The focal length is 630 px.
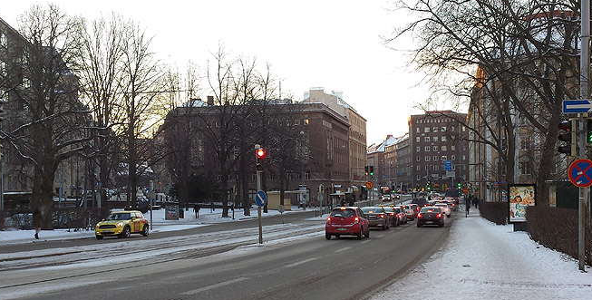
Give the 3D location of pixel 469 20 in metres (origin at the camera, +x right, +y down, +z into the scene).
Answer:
(6.73, -5.04, 24.70)

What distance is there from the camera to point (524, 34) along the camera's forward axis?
2362cm

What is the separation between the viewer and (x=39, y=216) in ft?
121

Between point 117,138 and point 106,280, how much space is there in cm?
2771

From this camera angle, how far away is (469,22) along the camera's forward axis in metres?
24.6

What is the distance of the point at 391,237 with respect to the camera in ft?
107

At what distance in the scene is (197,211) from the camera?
63067 millimetres

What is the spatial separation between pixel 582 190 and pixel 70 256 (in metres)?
16.9

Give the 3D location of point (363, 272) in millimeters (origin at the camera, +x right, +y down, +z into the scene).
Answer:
(1671, 3051, 15827)

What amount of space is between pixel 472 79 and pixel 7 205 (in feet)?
151

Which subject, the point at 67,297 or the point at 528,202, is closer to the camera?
the point at 67,297

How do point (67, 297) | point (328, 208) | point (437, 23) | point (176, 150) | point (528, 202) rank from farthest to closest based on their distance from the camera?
point (328, 208) → point (176, 150) → point (528, 202) → point (437, 23) → point (67, 297)

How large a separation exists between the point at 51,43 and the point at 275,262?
2518 cm

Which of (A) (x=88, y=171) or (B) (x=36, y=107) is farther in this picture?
(A) (x=88, y=171)

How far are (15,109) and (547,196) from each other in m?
30.7

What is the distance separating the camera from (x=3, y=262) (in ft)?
66.6

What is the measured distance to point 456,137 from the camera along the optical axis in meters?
41.2

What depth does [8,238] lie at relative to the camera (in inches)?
1318

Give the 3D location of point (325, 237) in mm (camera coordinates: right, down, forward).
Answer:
(1483, 4457, 32494)

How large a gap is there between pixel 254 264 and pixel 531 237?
1339cm

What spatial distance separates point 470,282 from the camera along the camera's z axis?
45.3 feet

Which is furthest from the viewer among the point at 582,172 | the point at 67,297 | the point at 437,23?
the point at 437,23
